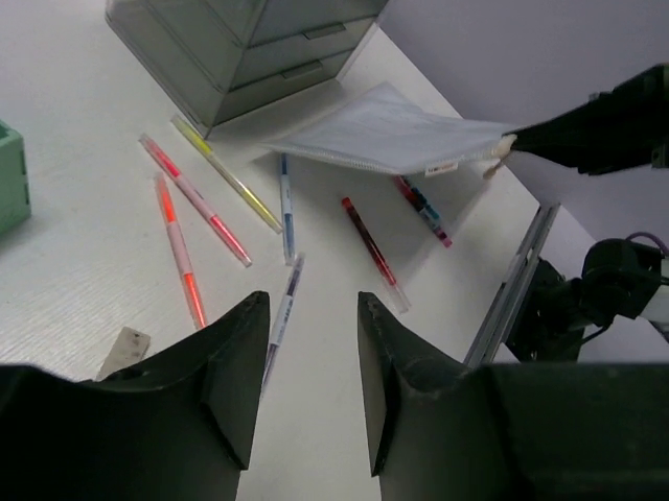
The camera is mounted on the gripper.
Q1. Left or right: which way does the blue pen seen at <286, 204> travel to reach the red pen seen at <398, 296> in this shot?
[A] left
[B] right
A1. [B] right

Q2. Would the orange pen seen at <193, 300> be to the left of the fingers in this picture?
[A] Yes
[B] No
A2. [A] Yes

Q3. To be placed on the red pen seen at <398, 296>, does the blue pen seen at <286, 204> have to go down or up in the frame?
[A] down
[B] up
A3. [A] down

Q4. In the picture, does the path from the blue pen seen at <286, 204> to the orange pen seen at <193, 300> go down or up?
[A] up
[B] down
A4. [B] down

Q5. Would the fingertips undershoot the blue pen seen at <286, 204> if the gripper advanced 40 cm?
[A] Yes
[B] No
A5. [B] No

